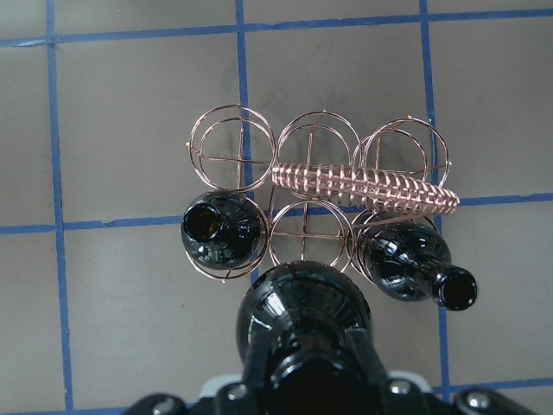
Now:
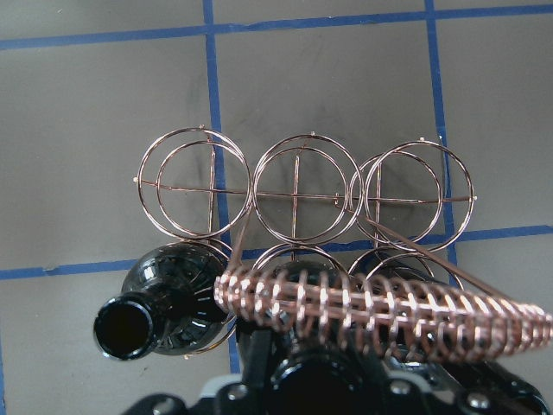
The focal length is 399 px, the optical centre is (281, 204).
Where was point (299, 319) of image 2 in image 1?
[318, 191]
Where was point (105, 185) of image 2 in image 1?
[153, 154]
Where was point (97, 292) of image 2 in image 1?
[145, 242]
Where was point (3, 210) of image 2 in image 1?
[69, 173]
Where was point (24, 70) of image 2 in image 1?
[89, 59]
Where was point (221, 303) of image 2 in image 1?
[276, 180]
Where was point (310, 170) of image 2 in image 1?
[321, 145]
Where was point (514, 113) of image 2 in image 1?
[493, 101]
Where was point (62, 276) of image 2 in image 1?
[117, 228]
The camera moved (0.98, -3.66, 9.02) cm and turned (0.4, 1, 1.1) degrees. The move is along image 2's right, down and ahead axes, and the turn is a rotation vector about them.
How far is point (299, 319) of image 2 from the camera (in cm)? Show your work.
Same point in image 1: (318, 191)
Lens distortion: small
Without the rotation = (318, 191) rotated by (-0.4, -1, -1.1) degrees = (311, 193)
Shift in y = 193 - 319 = -126 px
Pixels from centre = 193 - 204 = -11 px
Depth = (focal length × move down - pixels from centre × move ahead) / shift = (399 × (-3.66) - (-11) × 9.02) / (-126) = (-1460.34 - (-99.22)) / (-126) = -1361.12 / (-126) = 10.8 cm
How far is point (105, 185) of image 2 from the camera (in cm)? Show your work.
Same point in image 1: (153, 154)
Lens distortion: small
Without the rotation = (153, 154) rotated by (-0.4, -1, -1.1) degrees = (144, 159)
Shift in x = 144 - 105 = 39 px
Pixels from centre = 144 - 281 = -137 px
Depth = (focal length × move right - pixels from centre × move ahead) / shift = (399 × 0.98 - (-137) × 9.02) / 39 = (391.02 - (-1235.74)) / 39 = 1626.76 / 39 = 41.7 cm
